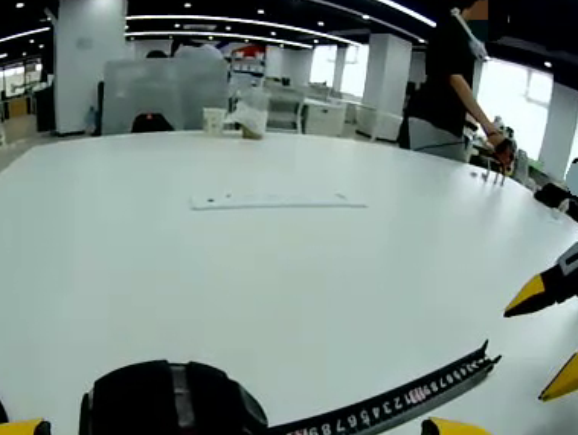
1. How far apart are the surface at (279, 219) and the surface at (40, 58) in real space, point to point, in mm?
5895
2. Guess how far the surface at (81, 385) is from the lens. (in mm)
166
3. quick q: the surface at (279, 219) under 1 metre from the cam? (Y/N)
Y
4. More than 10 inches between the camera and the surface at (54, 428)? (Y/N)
N
